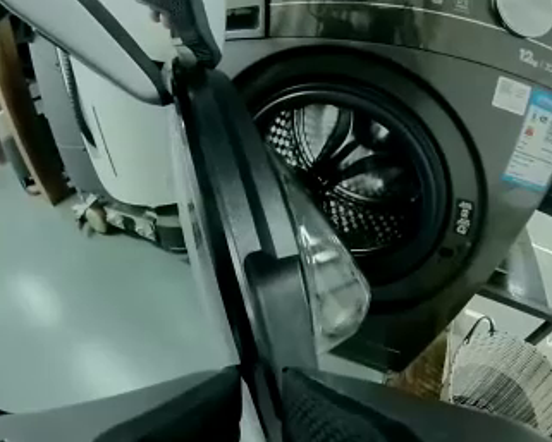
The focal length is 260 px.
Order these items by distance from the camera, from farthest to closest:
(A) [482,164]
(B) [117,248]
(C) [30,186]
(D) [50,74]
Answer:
1. (C) [30,186]
2. (B) [117,248]
3. (D) [50,74]
4. (A) [482,164]

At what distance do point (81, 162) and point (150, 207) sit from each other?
0.369 meters

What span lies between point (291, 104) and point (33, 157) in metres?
1.849

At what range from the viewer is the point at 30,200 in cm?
157.6

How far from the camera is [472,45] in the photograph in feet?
0.728

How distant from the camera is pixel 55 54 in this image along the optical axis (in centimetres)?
66.0

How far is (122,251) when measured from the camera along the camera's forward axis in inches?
45.08

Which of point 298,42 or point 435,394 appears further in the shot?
point 435,394

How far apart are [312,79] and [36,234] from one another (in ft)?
6.014

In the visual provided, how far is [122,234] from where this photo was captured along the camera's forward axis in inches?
48.57

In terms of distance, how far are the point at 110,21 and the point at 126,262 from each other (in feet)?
3.956

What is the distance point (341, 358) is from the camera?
0.724 metres

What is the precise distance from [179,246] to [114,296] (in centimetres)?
36.8

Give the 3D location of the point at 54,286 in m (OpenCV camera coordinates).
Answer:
(-1.078, 0.307, 0.998)

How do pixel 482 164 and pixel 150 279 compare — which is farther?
pixel 150 279

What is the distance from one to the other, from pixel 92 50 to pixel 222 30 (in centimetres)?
7.5

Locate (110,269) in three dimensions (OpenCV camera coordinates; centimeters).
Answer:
(-76.9, 21.9, 107.1)

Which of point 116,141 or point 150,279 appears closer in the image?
point 116,141

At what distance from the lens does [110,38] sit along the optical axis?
0.335ft

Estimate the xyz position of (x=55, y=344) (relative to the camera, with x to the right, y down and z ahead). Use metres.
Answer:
(-0.894, 0.496, 0.787)

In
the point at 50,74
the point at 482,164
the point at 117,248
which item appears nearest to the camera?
the point at 482,164

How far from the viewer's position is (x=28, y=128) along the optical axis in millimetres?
1192

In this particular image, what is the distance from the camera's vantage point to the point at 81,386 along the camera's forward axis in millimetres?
685
